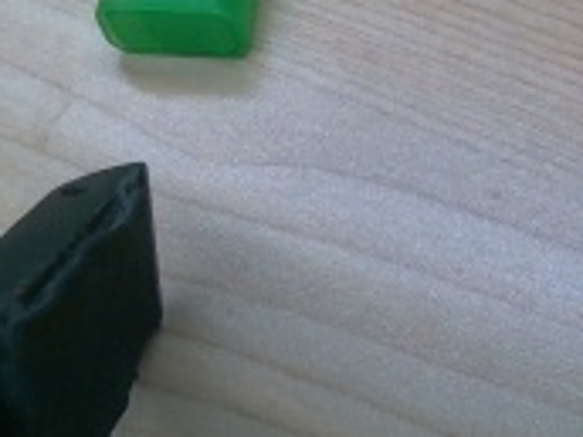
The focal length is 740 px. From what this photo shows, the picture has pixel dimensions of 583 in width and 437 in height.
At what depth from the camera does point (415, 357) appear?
104 mm

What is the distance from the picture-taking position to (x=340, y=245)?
111mm

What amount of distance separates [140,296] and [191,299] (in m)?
0.02

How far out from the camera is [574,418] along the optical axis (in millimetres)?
98

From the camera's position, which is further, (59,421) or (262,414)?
(262,414)

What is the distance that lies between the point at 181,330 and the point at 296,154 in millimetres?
32

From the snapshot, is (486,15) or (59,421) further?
(486,15)

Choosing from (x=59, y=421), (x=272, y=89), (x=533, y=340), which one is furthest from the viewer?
(x=272, y=89)

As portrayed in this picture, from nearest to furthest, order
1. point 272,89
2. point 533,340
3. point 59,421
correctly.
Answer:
1. point 59,421
2. point 533,340
3. point 272,89

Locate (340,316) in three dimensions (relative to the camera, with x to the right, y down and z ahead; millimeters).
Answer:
(7, 14, 107)

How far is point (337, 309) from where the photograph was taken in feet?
0.35

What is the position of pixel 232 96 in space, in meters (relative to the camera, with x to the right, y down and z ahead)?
(-0.010, -0.021, 0.123)

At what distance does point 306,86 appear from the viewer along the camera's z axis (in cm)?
12.3

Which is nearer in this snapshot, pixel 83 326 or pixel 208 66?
pixel 83 326

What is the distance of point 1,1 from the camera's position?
0.446 feet

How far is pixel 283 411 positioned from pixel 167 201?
0.04 m

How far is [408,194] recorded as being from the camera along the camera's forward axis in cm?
11.3

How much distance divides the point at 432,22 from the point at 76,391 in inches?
3.36

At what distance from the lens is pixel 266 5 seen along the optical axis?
130mm

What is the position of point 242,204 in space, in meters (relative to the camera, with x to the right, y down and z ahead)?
(-0.007, -0.002, 0.115)

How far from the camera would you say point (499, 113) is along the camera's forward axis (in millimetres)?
117

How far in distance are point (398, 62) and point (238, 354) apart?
0.179ft

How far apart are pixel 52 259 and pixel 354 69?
68 mm
